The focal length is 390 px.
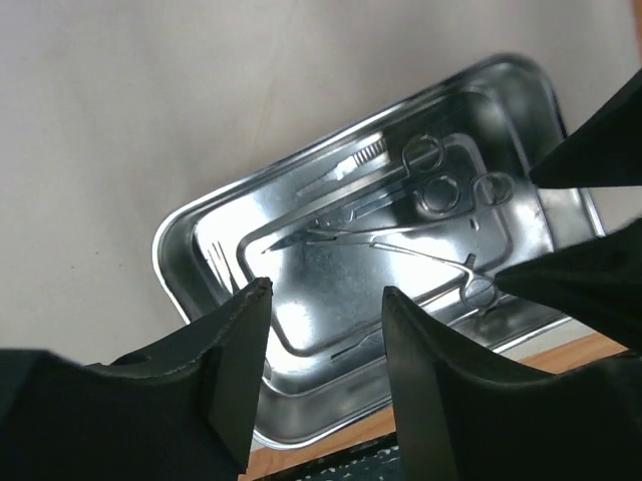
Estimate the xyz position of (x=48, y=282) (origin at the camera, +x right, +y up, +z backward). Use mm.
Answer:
(-183, -25, -255)

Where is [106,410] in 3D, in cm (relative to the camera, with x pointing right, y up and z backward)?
(-2.7, -2.1, -4.8)

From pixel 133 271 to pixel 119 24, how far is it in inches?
5.97

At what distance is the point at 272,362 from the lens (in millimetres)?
273

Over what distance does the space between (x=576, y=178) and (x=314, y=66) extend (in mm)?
160

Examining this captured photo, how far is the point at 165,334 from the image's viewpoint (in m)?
0.265

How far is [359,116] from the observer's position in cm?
24.9

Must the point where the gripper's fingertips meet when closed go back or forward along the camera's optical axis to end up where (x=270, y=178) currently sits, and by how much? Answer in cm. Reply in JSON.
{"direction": "forward", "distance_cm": 10.2}

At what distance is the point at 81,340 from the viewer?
10.33 inches

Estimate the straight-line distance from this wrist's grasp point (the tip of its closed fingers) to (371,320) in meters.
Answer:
0.131

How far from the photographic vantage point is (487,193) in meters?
0.262

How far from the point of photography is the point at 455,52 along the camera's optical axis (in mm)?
246

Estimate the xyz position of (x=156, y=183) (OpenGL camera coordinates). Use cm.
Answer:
(-10.8, 3.8, -24.8)

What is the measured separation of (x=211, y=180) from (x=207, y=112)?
0.138 feet

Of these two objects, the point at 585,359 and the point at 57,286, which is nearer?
the point at 57,286

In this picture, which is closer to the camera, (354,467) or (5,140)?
(5,140)

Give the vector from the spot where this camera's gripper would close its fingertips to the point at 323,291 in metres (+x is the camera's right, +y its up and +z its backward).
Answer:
(-0.002, -0.013, -0.117)

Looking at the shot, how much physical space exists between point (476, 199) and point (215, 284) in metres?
0.184

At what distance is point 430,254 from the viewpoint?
0.267 meters

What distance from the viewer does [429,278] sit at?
0.884 feet

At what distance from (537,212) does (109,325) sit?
300mm

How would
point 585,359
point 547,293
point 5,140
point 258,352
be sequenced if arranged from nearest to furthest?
point 258,352
point 547,293
point 5,140
point 585,359

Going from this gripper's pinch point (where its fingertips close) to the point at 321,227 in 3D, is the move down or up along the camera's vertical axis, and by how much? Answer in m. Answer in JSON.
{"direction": "up", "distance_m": 0.029}

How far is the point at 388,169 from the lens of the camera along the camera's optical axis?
255 millimetres

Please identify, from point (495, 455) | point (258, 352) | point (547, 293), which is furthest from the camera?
point (547, 293)

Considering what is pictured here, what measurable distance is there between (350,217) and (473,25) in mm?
144

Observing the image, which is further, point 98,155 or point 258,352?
point 98,155
